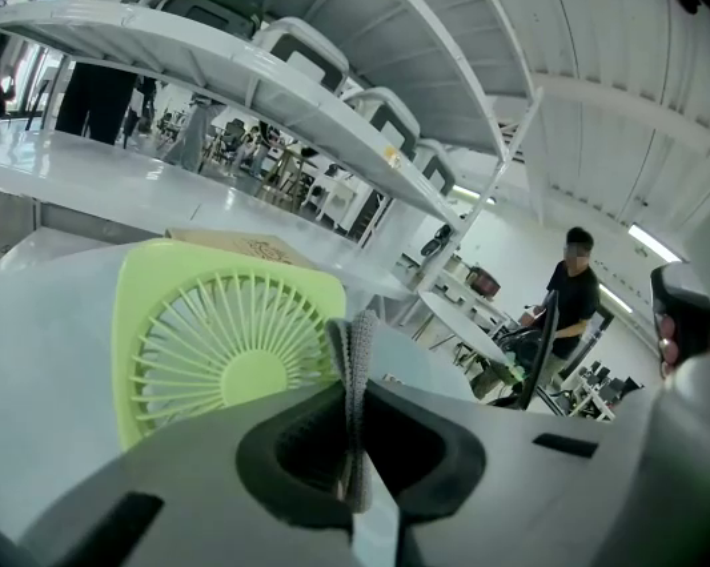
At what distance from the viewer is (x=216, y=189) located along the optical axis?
2.190 ft

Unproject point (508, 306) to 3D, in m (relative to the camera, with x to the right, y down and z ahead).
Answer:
(3.233, 0.507, 3.645)

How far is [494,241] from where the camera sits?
3.960 meters

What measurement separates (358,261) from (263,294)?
2.887 feet

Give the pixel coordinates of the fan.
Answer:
(221, 358)

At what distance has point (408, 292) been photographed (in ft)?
3.200

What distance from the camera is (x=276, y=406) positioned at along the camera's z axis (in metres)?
0.071

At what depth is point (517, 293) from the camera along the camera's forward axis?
3556 millimetres

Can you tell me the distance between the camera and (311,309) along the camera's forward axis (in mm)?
124

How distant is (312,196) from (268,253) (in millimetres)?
4371

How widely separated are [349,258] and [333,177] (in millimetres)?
3358

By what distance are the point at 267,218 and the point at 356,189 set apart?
309.8 centimetres

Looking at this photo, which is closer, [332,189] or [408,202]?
[408,202]

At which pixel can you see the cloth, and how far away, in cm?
(357, 341), 9.9 cm

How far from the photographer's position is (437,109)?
28.97 inches

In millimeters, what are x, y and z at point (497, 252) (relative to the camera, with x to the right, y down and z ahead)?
(3178, -683, 3908)

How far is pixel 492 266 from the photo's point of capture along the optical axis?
12.995ft

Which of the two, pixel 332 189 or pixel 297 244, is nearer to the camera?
pixel 297 244

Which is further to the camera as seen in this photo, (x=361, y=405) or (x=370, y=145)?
(x=370, y=145)
